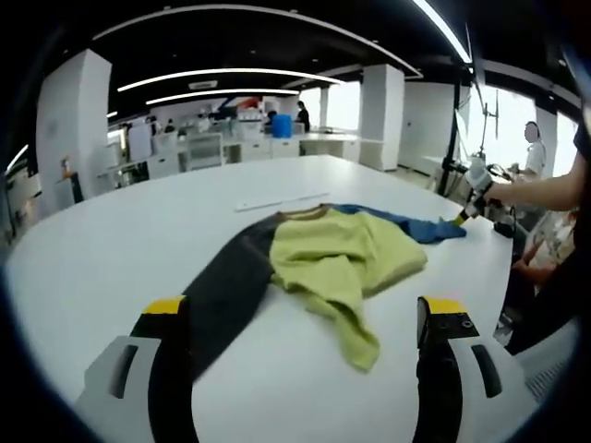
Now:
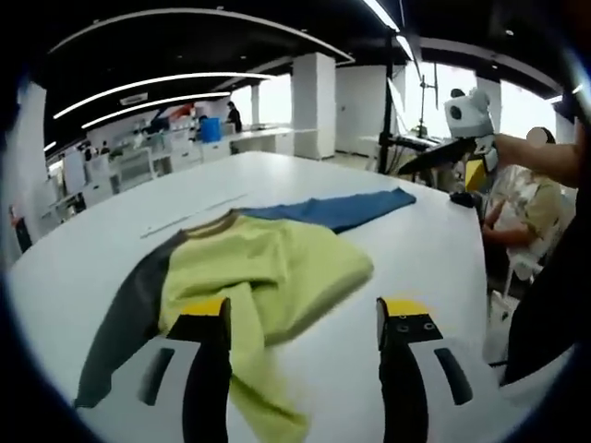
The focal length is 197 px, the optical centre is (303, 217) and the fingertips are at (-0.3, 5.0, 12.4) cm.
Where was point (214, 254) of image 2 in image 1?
[314, 233]
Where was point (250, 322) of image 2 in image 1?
[353, 278]
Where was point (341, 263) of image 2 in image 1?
[408, 252]
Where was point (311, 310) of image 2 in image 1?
[388, 278]
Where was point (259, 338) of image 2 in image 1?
[359, 288]
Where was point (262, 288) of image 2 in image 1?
[354, 261]
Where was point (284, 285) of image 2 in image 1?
[374, 260]
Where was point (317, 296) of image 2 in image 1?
[392, 270]
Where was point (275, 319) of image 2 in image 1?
[366, 280]
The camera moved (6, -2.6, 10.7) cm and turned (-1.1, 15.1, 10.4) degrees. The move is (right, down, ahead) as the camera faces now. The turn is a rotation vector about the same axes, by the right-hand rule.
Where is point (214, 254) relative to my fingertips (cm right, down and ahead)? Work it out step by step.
Match in image 1: (314, 233)
Lens distortion: too large to triangulate
Depth by eye ≈ 26.9 cm
Right of the camera ≈ -13.3 cm
Down from the camera ≈ 5.5 cm
Offset = (right, down, depth) - fingertips = (-13.3, 5.5, 26.9) - (-0.3, 5.0, 12.4) = (-13.0, 0.5, 14.5) cm
Between the fingers? no
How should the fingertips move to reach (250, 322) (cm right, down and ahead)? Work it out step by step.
Match in image 1: (353, 278)
Lens distortion: too large to triangulate
Depth by eye ≈ 15.5 cm
Right of the camera ≈ -4.8 cm
Down from the camera ≈ 9.5 cm
Offset = (right, down, depth) - fingertips = (-4.8, 9.5, 15.5) - (-0.3, 5.0, 12.4) = (-4.5, 4.5, 3.1) cm
Between the fingers? no
